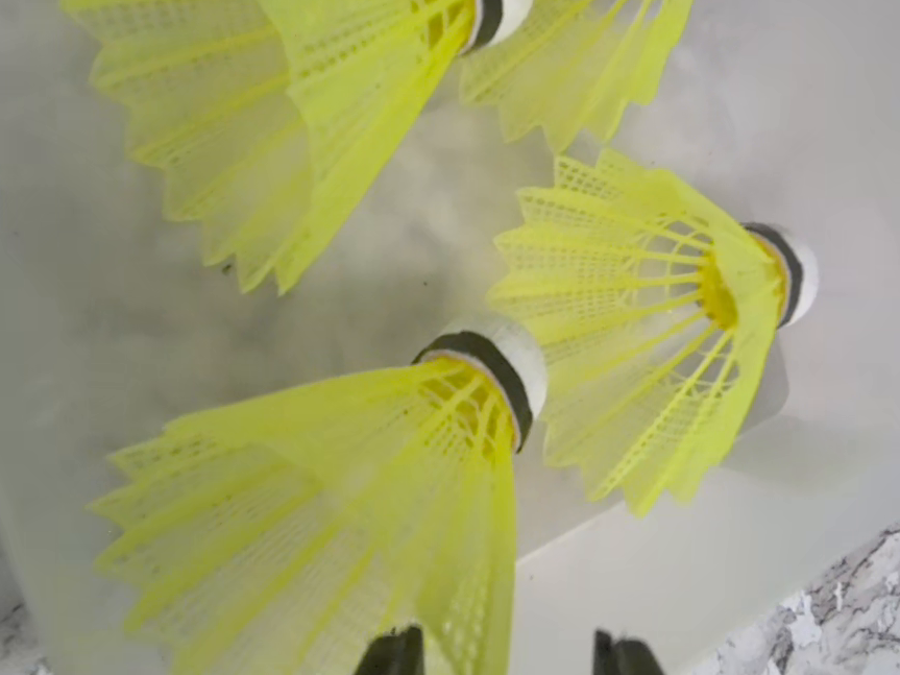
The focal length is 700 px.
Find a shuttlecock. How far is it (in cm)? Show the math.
Location: (654, 292)
Edge pixels: (508, 273), (753, 397)
Apparent span = sqrt((753 - 508)^2 + (397 - 273)^2) = 275 px
Real span: about 5.5 cm
Distance = focal length * real span / apparent span = 700 * 5.5 / 275 = 14.0 cm
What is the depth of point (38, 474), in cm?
12.3
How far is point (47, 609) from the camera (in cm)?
12.3
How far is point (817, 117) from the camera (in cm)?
20.8
